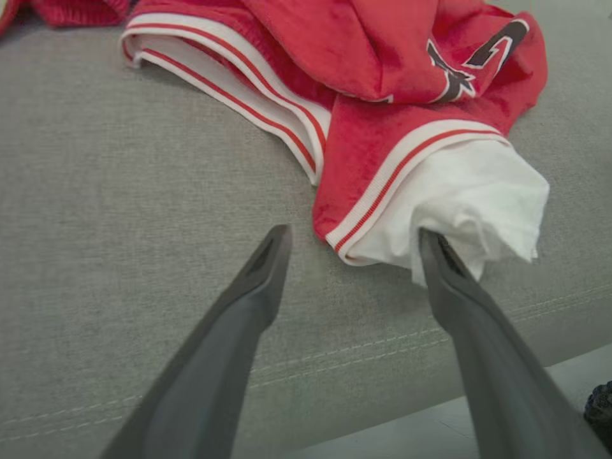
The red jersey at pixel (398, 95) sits six inches from the camera.
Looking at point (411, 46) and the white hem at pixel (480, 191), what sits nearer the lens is the white hem at pixel (480, 191).
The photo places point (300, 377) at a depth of six inches.
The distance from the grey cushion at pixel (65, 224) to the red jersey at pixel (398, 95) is seven inches.
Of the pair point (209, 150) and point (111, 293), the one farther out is point (209, 150).
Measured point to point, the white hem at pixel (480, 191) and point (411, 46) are four inches apart.
